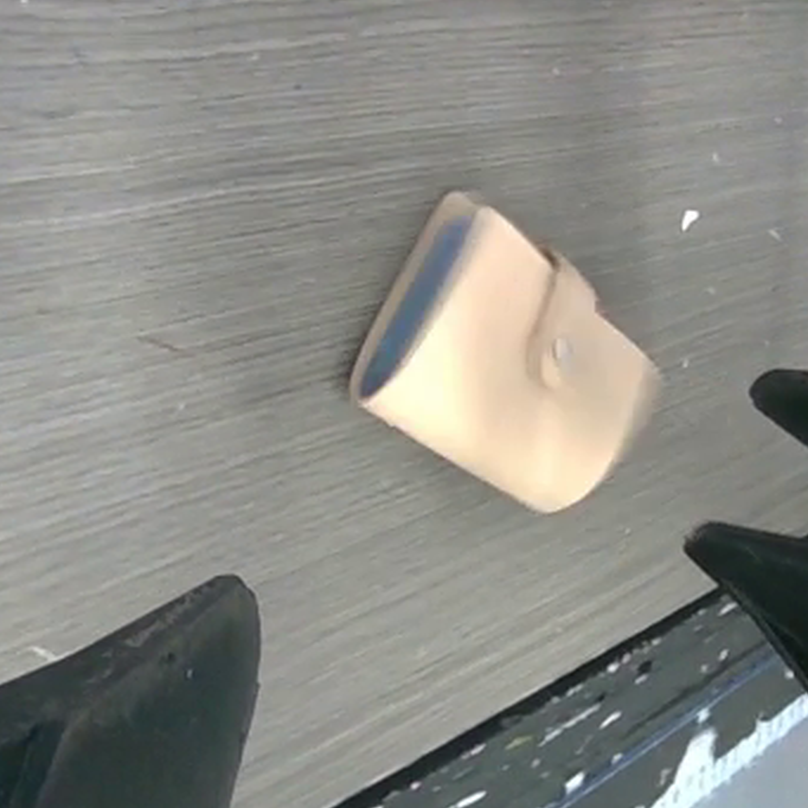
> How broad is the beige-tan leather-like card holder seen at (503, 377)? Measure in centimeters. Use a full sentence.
The beige-tan leather-like card holder seen at (503, 377) is roughly 7.7 cm across.
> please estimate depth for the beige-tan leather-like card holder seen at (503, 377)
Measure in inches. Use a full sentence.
The beige-tan leather-like card holder seen at (503, 377) lies at roughly 13.3 in from the camera.
